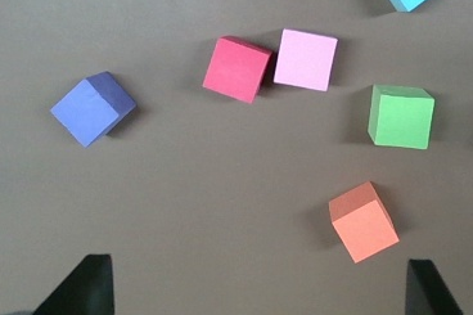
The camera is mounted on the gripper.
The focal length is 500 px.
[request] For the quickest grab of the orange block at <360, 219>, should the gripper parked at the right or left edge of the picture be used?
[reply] right
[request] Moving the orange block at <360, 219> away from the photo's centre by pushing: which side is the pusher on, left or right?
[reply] left
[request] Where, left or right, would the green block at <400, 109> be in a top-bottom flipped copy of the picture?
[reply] right
